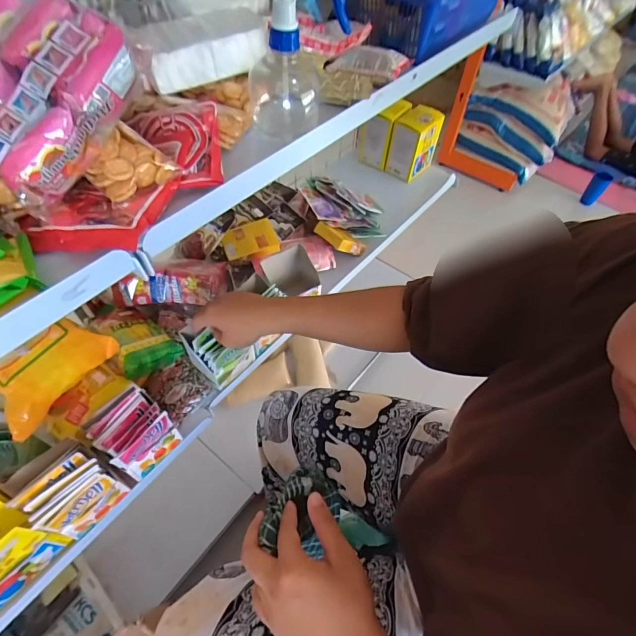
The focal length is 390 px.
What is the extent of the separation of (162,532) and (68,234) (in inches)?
33.07

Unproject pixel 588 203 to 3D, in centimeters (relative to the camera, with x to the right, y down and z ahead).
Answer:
(136.9, -58.1, 195.4)

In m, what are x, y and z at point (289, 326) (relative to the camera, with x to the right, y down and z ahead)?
(-0.037, 0.011, 0.501)

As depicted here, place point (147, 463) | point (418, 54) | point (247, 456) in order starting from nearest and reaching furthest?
point (147, 463) → point (418, 54) → point (247, 456)

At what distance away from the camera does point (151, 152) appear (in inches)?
13.91

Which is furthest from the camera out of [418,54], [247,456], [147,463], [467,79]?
[467,79]

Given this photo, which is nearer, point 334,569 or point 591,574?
point 591,574

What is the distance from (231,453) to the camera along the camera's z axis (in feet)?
3.35

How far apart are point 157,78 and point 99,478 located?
0.47m

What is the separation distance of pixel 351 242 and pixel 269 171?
37.7 centimetres

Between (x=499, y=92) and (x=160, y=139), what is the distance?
73.68 inches

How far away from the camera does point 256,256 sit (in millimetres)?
763

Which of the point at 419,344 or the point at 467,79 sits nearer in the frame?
the point at 419,344

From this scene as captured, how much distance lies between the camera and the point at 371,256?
33.48 inches

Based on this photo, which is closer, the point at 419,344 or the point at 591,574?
the point at 591,574

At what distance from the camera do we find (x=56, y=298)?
30.8 centimetres

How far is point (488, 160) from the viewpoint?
1927 millimetres

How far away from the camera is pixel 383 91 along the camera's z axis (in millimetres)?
526

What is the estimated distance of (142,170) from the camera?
336 mm

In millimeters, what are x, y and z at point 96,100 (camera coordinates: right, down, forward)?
(-165, -162, 288)

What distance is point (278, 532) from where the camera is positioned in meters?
0.35

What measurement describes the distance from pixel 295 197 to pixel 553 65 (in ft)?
5.08

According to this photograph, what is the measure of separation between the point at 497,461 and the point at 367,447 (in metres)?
0.30
